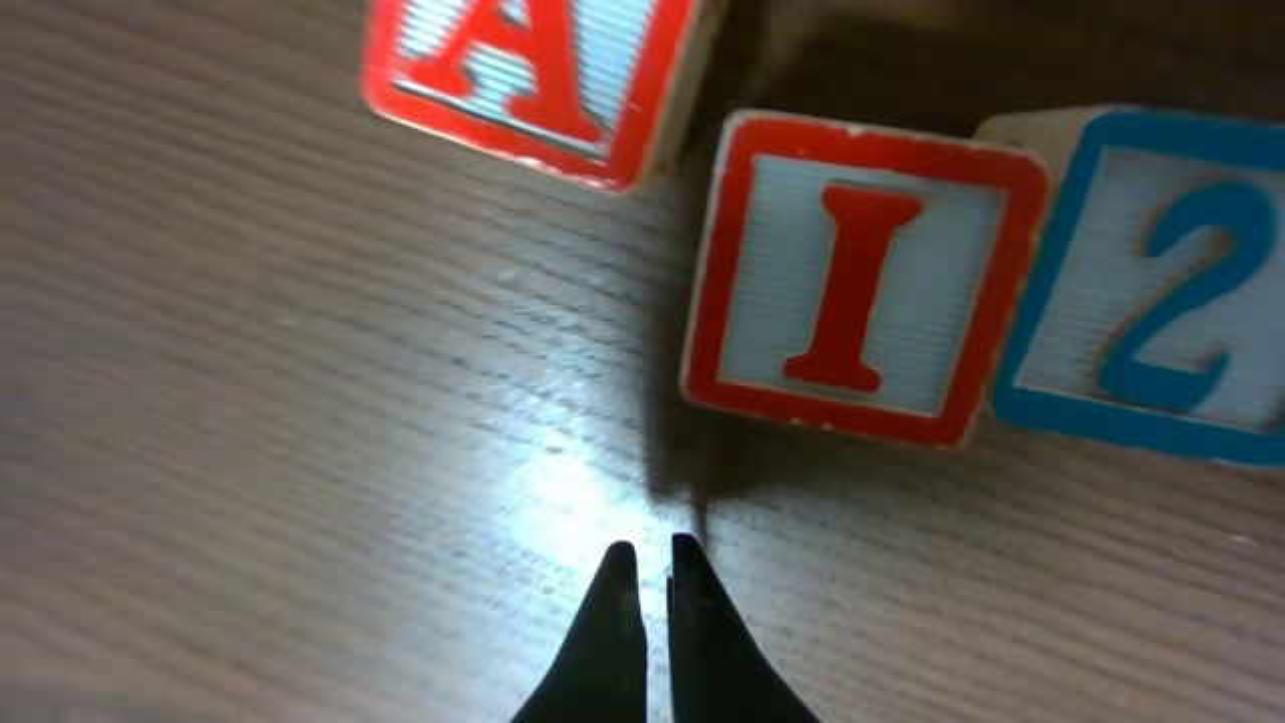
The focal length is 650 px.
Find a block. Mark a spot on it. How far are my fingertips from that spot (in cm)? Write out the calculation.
Where the fingertips would meet: pixel (634, 597), depth ≈ 9.5 cm
Block: pixel (868, 252), depth ≈ 6.1 cm
Forward = object depth − fingertip depth = 6.1 − 9.5 = -3.4 cm
Right of the fingertips ≈ 2.2 cm
Down from the fingertips ≈ -4.5 cm
Straight-line distance = √(forward² + right² + down²) = √((-3.4)² + 2.2² + (-4.5)²) = 6.1 cm
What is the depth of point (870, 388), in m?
0.066
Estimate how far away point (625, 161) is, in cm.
6.2
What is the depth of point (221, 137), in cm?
10.0
